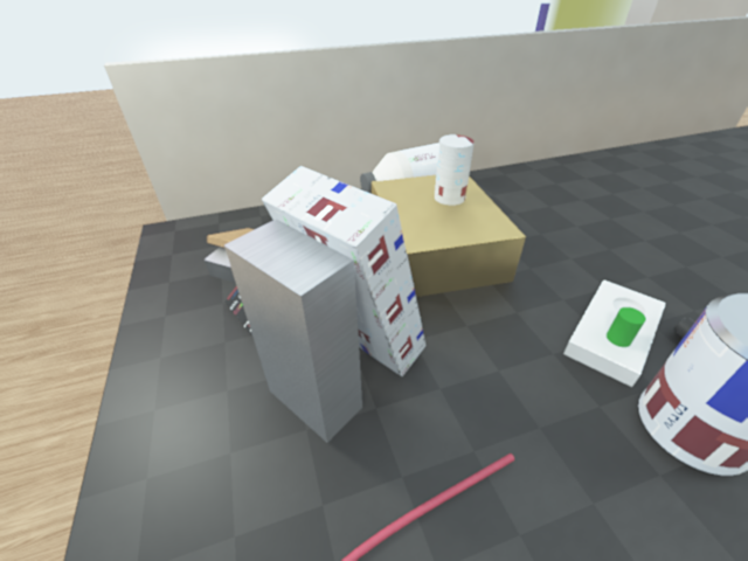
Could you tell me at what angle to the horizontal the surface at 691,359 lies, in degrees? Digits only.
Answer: 90
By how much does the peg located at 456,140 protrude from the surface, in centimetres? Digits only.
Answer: 7
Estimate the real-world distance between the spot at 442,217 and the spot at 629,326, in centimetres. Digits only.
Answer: 20
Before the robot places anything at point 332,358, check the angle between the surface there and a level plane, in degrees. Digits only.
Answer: 90
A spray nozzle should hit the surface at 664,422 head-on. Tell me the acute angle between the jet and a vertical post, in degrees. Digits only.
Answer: 90
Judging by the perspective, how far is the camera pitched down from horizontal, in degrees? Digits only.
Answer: 40
